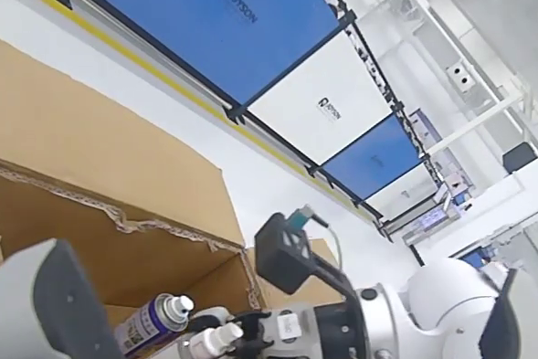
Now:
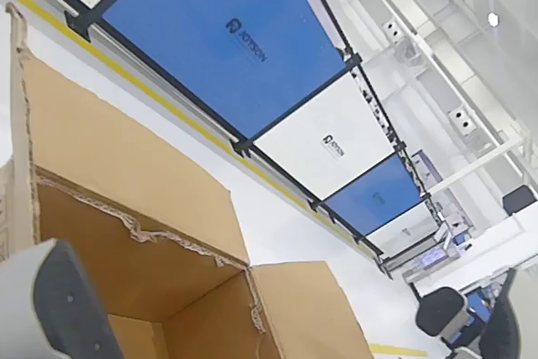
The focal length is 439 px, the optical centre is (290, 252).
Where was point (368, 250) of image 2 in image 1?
[367, 214]
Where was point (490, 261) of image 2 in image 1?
[490, 221]
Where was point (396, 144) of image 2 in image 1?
[394, 104]
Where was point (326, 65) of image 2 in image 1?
[319, 23]
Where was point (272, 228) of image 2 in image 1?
[269, 198]
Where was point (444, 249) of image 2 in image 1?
[444, 210]
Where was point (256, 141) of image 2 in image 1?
[250, 106]
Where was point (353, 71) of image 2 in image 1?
[347, 29]
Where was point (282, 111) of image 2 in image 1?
[276, 75]
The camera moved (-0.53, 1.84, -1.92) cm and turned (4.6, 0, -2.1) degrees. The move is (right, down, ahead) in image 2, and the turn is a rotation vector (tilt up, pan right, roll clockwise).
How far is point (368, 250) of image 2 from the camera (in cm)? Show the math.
In image 1: (367, 214)
Lens distortion: small
With the camera's turn undone = (367, 214) rotated by (-4.6, 0, 2.1) degrees = (367, 252)
Shift in y = 252 − 250 = 2 px, too small to triangulate
Depth by eye ≈ 572.6 cm
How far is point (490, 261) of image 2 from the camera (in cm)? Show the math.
In image 1: (490, 221)
Lens distortion: small
With the camera's turn undone = (490, 221) rotated by (-4.6, 0, 2.1) degrees = (490, 264)
Shift in y = 264 − 261 = 3 px, too small to triangulate
Depth by eye ≈ 549.4 cm
